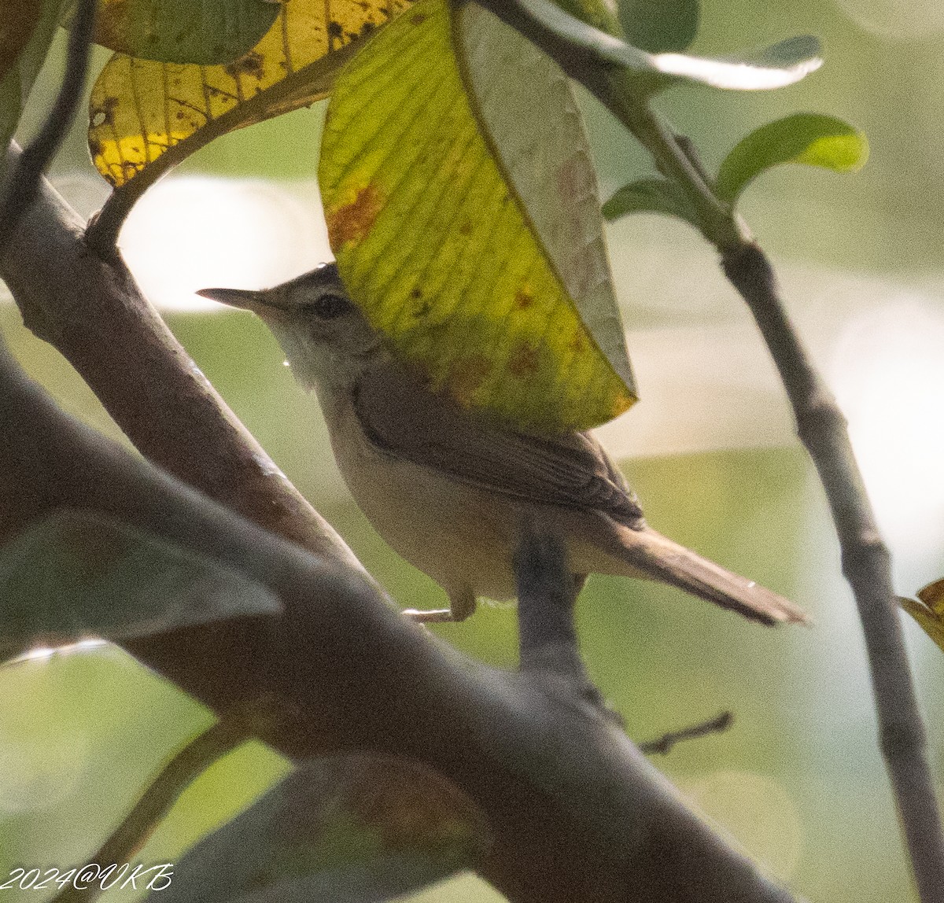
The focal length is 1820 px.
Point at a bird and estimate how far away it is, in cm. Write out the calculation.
Position in the image: (471, 469)
Edge pixels: (202, 296), (802, 621)
Span in the image = sqrt((802 - 202)**2 + (621 - 296)**2) = 682 px
Actual span ~ 12.5 cm
Distance from the camera = focal length * actual span / span in the image = 1820 * 12.5 / 682 = 33.4 cm
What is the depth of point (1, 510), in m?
0.178
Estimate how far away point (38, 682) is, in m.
0.343
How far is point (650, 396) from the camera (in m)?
0.390
